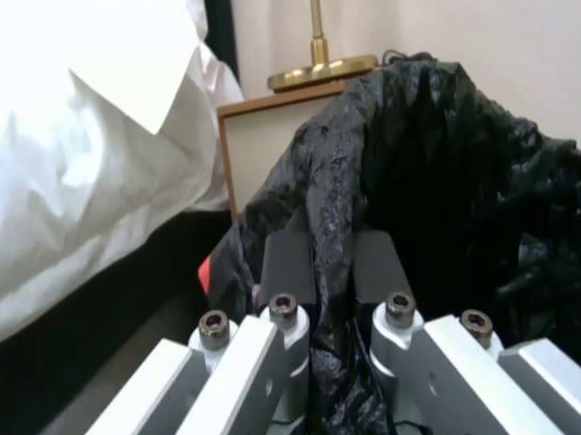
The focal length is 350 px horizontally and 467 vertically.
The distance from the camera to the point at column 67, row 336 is 0.434 m.
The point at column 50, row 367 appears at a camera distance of 0.413 m.
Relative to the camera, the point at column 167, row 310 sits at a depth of 0.663 m.
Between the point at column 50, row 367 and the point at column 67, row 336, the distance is 0.032 m.
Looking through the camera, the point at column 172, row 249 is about 0.625 m away.
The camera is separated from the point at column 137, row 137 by 0.479 m.
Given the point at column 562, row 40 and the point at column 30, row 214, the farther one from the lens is the point at column 562, row 40.
